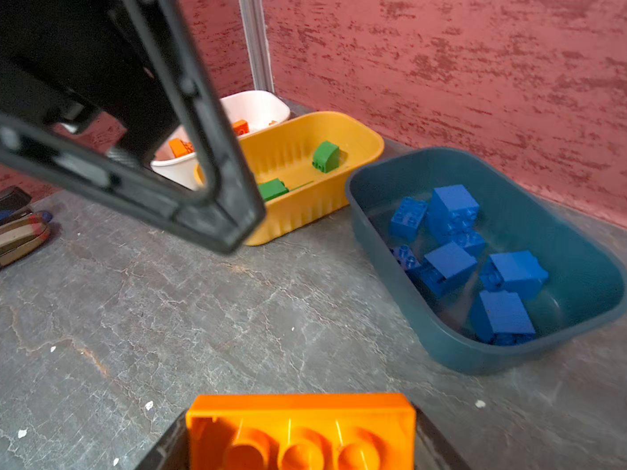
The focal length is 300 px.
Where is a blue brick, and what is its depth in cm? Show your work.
Position in the image: (410, 214)
Opposite edges: (400, 236), (415, 199)
Size in the image = √((415 - 400)² + (236 - 199)²) = 40 px
Physical size ≈ 5.1 cm
Distance from the camera = focal length · physical size / size in the image = 300 · 5.1 / 40 = 38.2 cm
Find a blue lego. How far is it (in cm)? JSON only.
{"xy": [513, 271], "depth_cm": 27.9}
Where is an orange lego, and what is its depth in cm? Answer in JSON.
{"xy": [295, 458], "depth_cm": 8.3}
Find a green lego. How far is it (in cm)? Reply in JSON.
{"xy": [327, 156], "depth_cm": 46.0}
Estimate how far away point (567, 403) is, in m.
0.235
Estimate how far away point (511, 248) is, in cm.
32.4
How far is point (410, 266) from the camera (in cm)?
31.4
